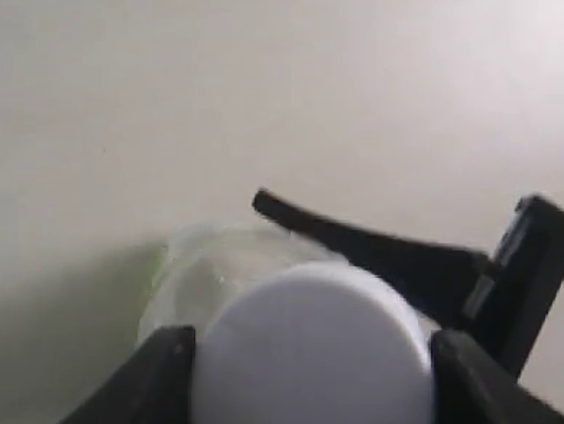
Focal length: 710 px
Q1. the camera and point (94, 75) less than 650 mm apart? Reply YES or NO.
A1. YES

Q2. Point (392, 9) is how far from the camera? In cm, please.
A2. roughly 40.4 cm

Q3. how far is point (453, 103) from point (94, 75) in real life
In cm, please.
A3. roughly 21.4 cm

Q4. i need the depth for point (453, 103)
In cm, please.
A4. roughly 42.7 cm

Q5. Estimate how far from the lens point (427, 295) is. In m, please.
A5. roughly 0.201 m

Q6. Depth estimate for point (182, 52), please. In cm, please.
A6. roughly 34.5 cm

